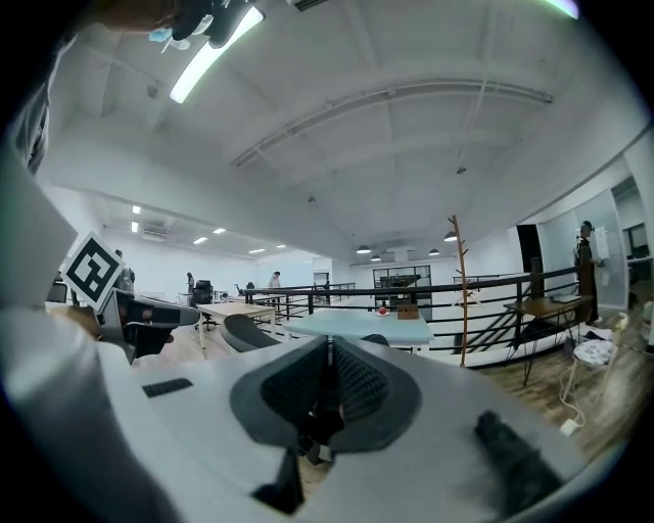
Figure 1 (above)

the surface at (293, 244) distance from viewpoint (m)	4.35
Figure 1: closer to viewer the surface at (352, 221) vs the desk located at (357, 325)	desk located at (357, 325)
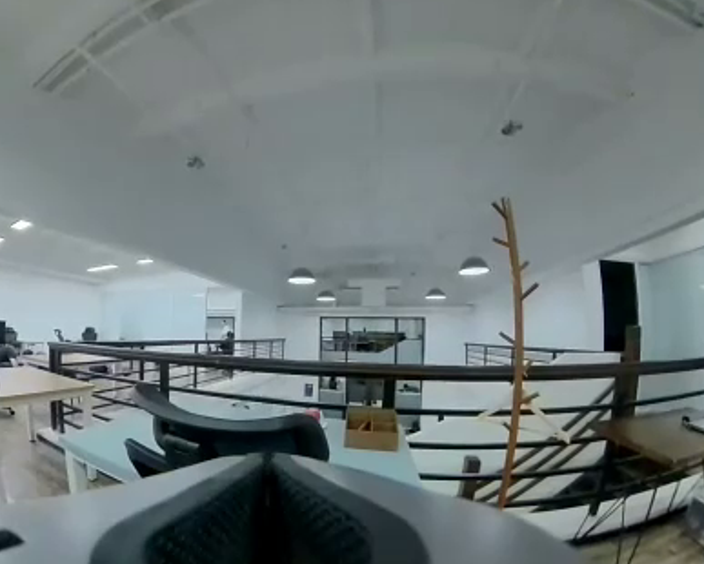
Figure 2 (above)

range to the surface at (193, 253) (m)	4.06
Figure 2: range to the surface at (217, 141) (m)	3.22
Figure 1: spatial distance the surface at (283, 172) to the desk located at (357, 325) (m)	3.65
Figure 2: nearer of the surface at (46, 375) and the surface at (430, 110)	surface at (46, 375)
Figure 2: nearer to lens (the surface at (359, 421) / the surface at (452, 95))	surface at (359, 421)
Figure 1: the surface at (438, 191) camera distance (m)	3.90
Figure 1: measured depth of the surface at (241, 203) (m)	2.87
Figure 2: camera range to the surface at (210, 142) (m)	3.22
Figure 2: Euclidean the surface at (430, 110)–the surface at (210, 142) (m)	2.79
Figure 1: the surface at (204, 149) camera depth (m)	2.01
